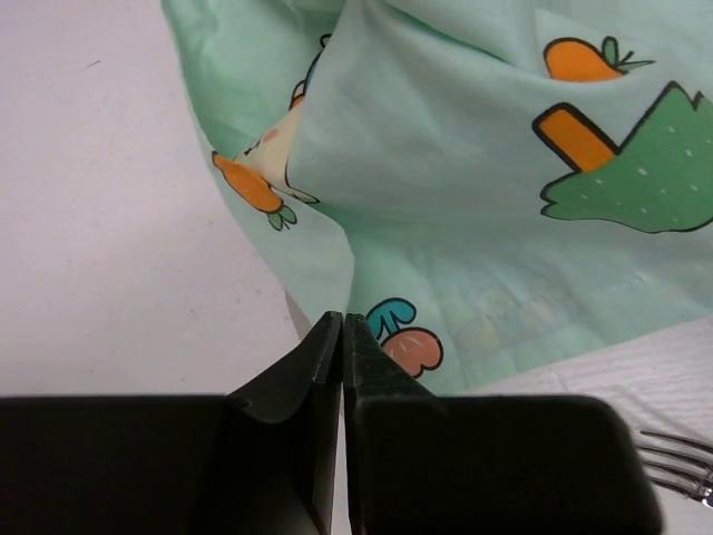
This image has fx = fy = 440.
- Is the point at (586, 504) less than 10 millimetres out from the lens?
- no
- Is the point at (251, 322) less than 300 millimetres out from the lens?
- yes
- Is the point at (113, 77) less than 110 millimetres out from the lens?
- no
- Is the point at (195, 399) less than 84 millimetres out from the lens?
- yes
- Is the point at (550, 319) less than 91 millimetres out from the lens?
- no
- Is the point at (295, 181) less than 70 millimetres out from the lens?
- no
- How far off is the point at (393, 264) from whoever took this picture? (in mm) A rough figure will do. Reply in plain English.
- Depth: 195 millimetres.
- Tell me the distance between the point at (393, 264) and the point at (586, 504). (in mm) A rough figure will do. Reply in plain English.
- It's about 167 millimetres.
